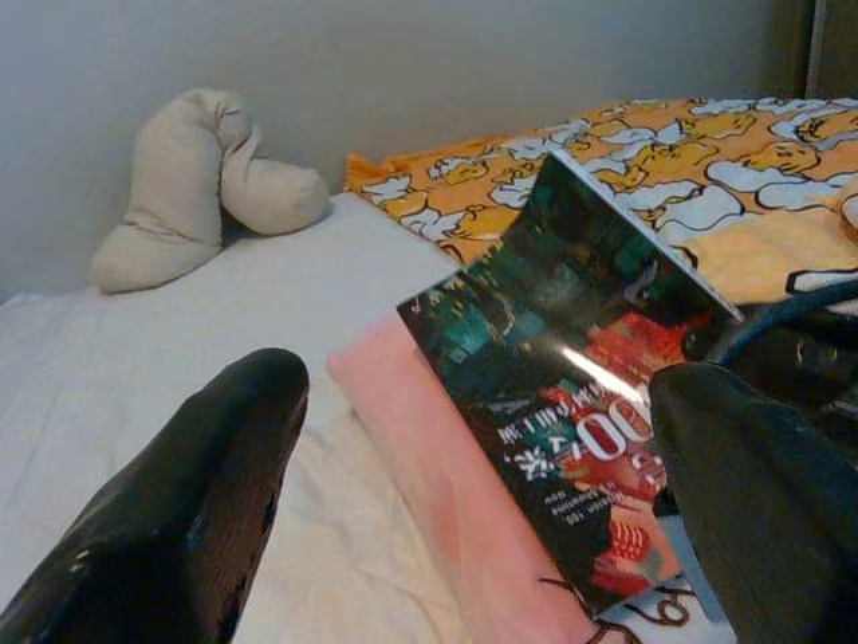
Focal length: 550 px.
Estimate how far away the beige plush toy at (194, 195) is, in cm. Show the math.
True span ≈ 27.1 cm
Endpoints: (161, 111), (216, 251)
Span in the image = √((216 - 161)² + (251 - 111)²) = 150 px
Depth = focal length × true span / span in the image = 550 × 27.1 / 150 = 99.4 cm
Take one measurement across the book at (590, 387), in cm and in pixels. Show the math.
True span ≈ 13.0 cm
Endpoints: (502, 476), (700, 277)
Span in the image = √((700 - 502)² + (476 - 277)²) = 281 px
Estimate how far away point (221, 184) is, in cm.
105.6
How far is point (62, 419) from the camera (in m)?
0.647
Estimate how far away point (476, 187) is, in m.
1.027
